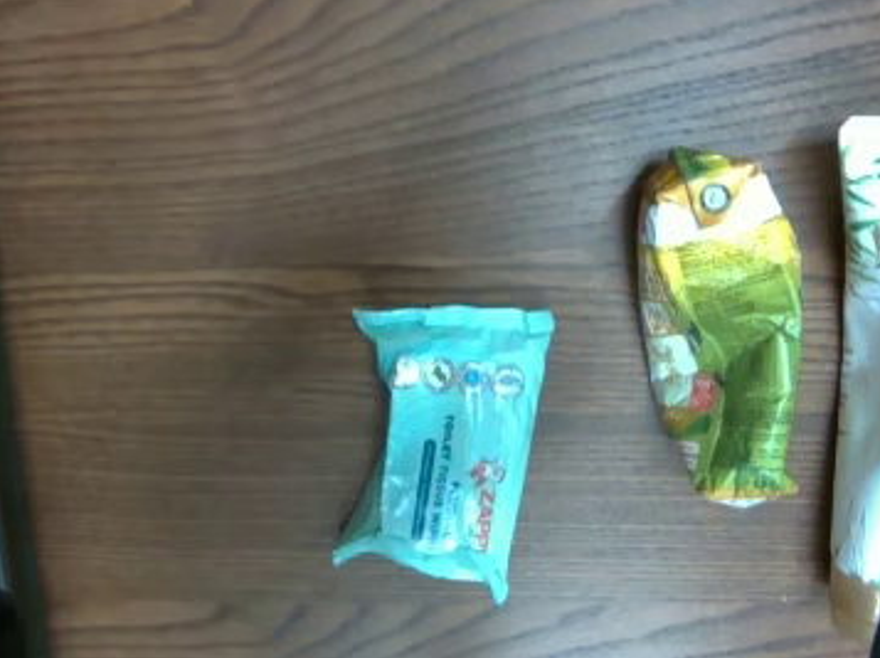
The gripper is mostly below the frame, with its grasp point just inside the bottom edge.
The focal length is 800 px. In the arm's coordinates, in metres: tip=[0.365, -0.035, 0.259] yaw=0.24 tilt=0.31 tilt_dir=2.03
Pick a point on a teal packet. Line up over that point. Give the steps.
Teal packet: pixel (462, 353)
Spot straight below the gripper: (473, 346)
Gap right in the picture ≈ -0.005 m
Gap up in the picture ≈ -0.003 m
Picture right, in the arm's axes = (cos(yaw), sin(yaw)) = (cos(0.24), sin(0.24)) = (0.971, 0.238)
Picture up, in the arm's axes = (-sin(yaw), cos(yaw)) = (-0.238, 0.971)
Move = gap right * picture right + gap up * picture up = -0.005 * (0.971, 0.238) + (-0.003) * (-0.238, 0.971) = (-0.004, -0.004) m
Goal = tip + move = (0.365, -0.035) + (-0.004, -0.004) = (0.361, -0.039) m
Distance to move = sqrt((-0.004)^2 + (-0.004)^2) = 0.006 m
Lined up to begin with (within 0.02 m)? 0.006 < 0.02, so yes
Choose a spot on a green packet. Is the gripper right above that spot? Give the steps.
Green packet: pixel (718, 245)
Spot straight below the gripper: (473, 346)
Gap right in the picture ≈ 0.090 m
Gap up in the picture ≈ 0.044 m
Picture right, in the arm's axes = (cos(yaw), sin(yaw)) = (cos(0.24), sin(0.24)) = (0.971, 0.238)
Picture up, in the arm's axes = (-sin(yaw), cos(yaw)) = (-0.238, 0.971)
Move = gap right * picture right + gap up * picture up = 0.090 * (0.971, 0.238) + 0.044 * (-0.238, 0.971) = (0.077, 0.064) m
Goal = tip + move = (0.365, -0.035) + (0.077, 0.064) = (0.442, 0.029) m
Distance to move = sqrt(0.077^2 + 0.064^2) = 0.100 m
Lined up (within 0.02 m)? 0.100 >= 0.02, so no
